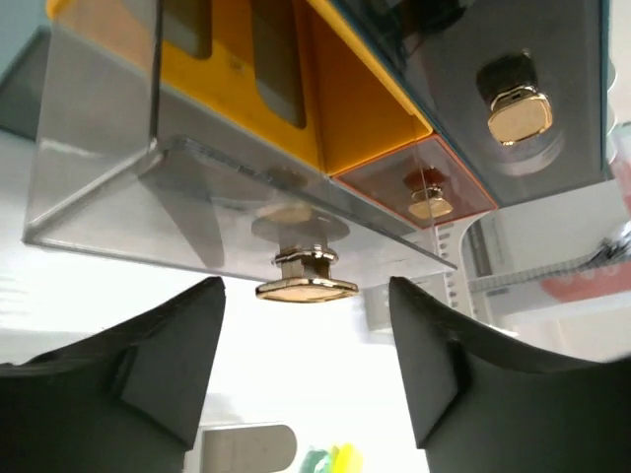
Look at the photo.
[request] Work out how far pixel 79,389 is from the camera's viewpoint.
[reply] It's roughly 0.060 m from the lens.
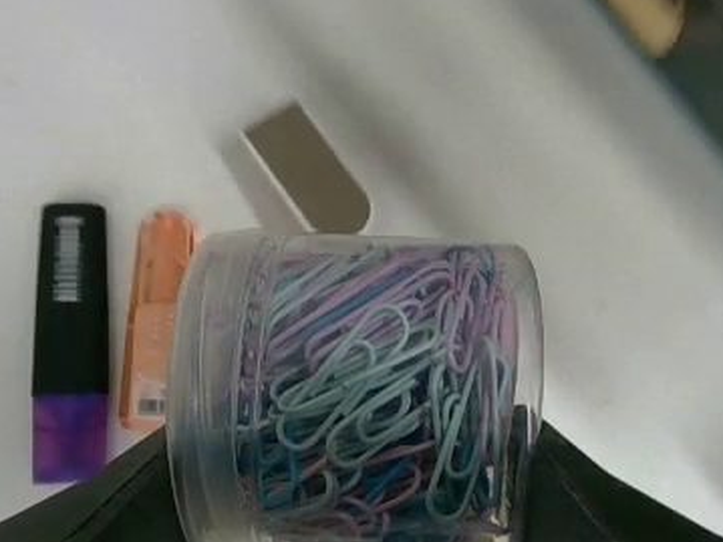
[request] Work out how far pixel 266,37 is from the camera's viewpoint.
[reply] It's roughly 0.336 m from the lens.
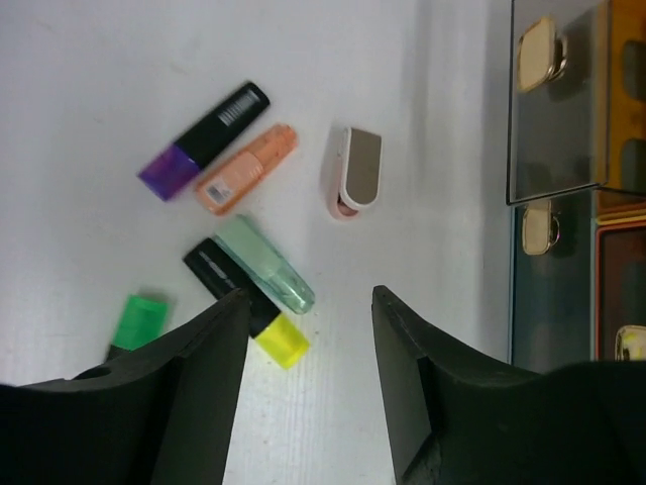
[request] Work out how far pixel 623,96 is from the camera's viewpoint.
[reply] It's roughly 0.282 m from the lens.
